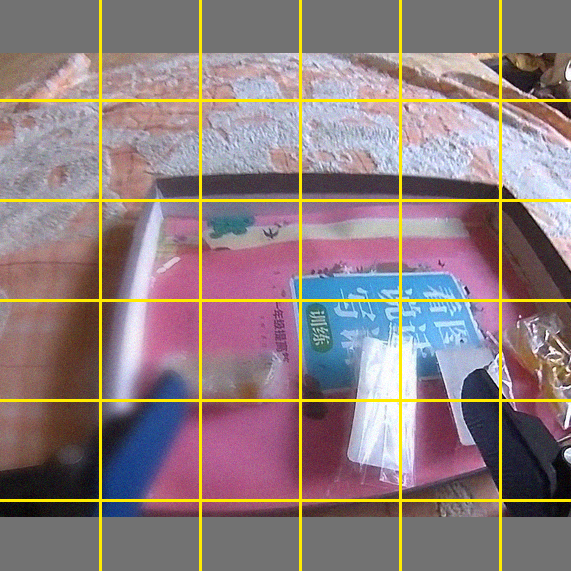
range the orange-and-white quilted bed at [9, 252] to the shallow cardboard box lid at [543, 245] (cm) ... 43.3
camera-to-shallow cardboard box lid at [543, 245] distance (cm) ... 26.3
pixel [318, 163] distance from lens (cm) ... 36.2
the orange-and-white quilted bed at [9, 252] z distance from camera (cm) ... 25.6
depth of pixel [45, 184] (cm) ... 32.1
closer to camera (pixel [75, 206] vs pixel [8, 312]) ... pixel [8, 312]
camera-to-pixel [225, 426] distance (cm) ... 19.2
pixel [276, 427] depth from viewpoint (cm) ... 19.3
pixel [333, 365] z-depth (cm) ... 21.7
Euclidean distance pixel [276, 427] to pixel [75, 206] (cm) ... 25.1
